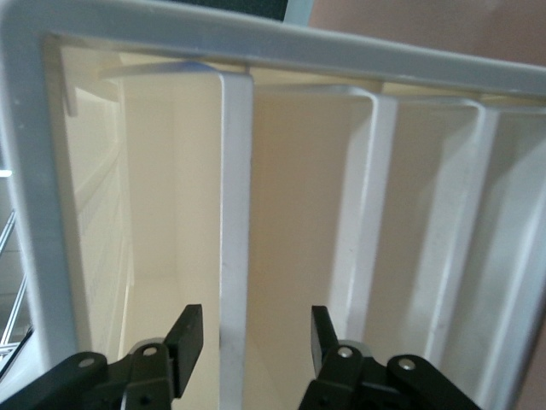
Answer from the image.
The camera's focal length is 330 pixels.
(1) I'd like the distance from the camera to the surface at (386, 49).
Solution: 129 mm
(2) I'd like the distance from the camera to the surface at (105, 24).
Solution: 95 mm
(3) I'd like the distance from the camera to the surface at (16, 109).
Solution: 94 mm
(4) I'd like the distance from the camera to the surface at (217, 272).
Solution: 230 mm
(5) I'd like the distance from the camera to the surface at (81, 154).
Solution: 141 mm
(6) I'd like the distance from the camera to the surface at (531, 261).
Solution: 216 mm
